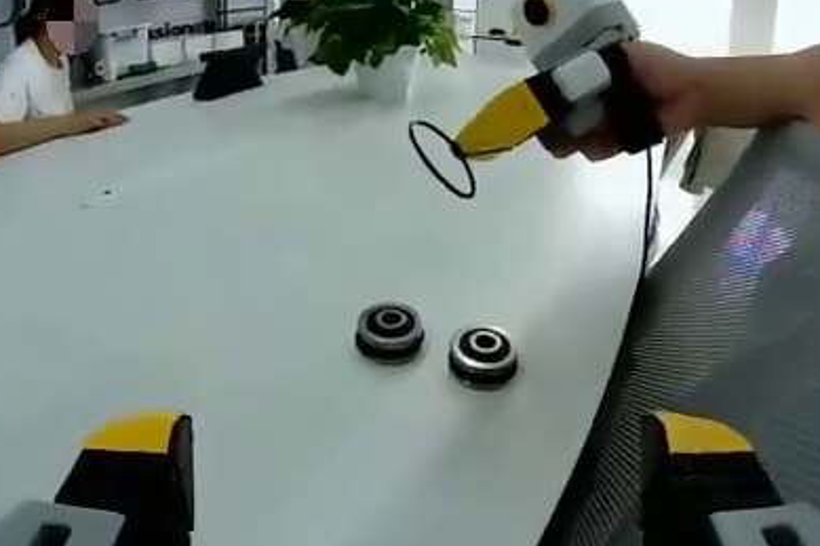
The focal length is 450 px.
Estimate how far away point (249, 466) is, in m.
0.19
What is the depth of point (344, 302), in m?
0.32
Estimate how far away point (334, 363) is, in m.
0.27
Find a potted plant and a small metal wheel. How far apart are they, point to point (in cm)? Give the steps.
Potted plant: at (374, 22), depth: about 86.2 cm
Small metal wheel: at (388, 336), depth: about 26.8 cm
Gap across the image: about 49.1 cm
Depth gap = 86.2 - 26.8 = 59.4 cm
Distance = sqrt(gap across the image^2 + depth gap^2) = sqrt(49.1^2 + 59.4^2) = 77.1 cm
